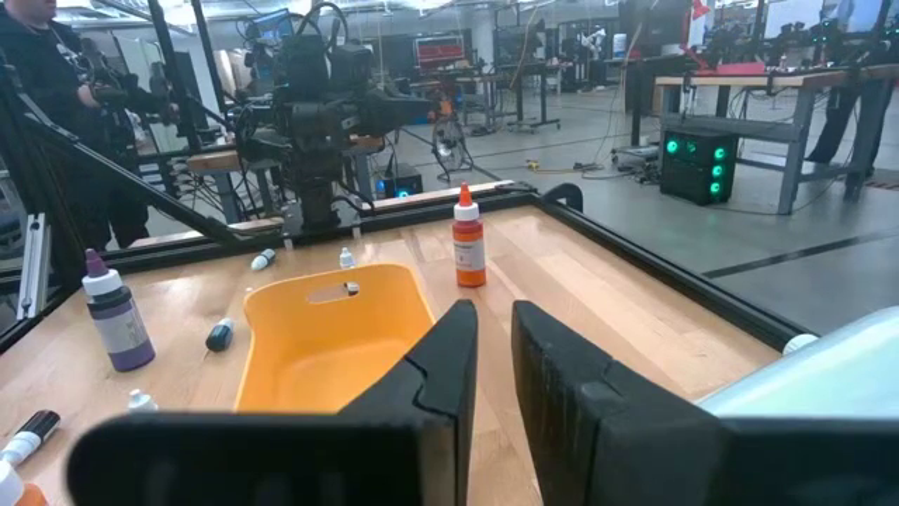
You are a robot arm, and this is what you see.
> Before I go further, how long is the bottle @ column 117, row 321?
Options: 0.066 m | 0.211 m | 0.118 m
0.118 m
